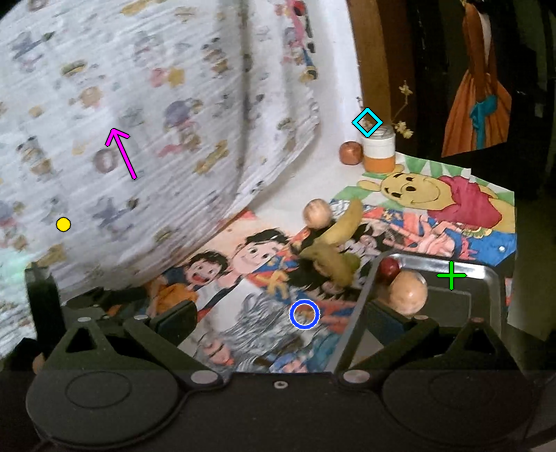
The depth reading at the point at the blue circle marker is 13.2 inches.
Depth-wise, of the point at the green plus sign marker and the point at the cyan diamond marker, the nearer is the point at the green plus sign marker.
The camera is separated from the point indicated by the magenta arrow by 10.7 inches.
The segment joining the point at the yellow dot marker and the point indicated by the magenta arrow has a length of 5.8 inches.
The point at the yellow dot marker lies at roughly 10.6 inches from the camera.
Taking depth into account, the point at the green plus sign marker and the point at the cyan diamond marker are 16.7 inches apart.
